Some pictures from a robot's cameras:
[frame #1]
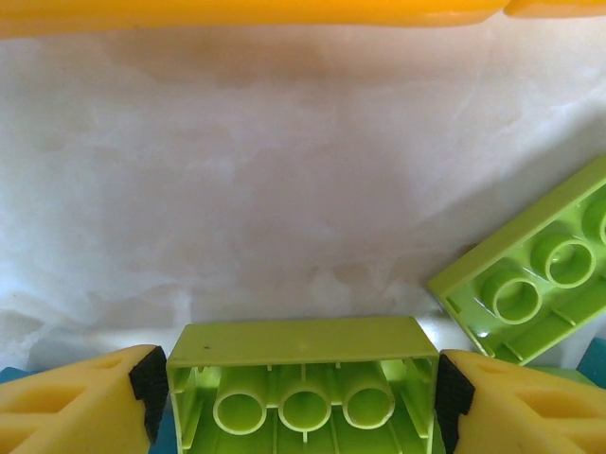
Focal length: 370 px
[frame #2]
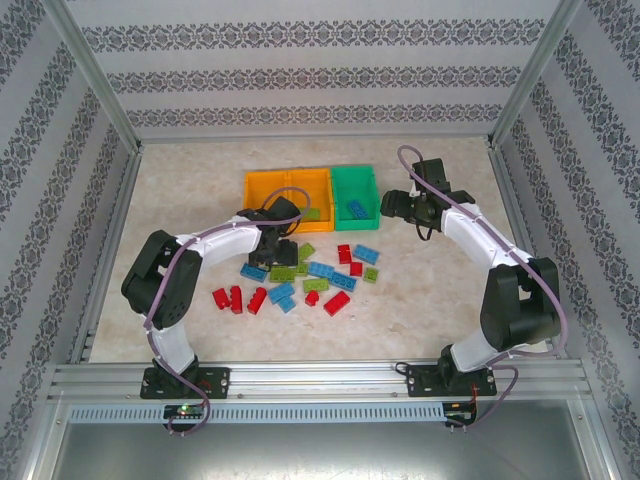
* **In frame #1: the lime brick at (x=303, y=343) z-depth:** 9.3 centimetres.
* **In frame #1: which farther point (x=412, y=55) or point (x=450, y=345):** Point (x=450, y=345).
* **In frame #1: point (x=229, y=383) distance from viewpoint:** 8.8 centimetres.
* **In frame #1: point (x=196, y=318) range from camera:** 10.8 centimetres.
